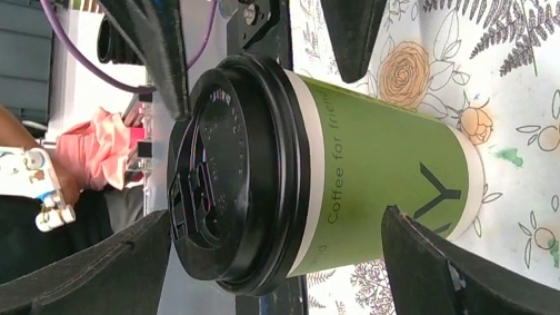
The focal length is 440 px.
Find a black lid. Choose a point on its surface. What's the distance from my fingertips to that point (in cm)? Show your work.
Where the fingertips would meet: at (276, 220), depth ~ 14.9 cm
Black lid: at (239, 158), depth ~ 13.6 cm
Ahead = object depth - fingertip depth = 13.6 - 14.9 = -1.3 cm
Right of the fingertips ~ -1.1 cm
Down from the fingertips ~ -2.1 cm
Straight-line distance = sqrt(ahead**2 + right**2 + down**2) = sqrt((-1.3)**2 + (-1.1)**2 + (-2.1)**2) = 2.7 cm
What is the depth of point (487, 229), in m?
0.193
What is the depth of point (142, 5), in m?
0.152
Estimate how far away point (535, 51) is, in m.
0.178
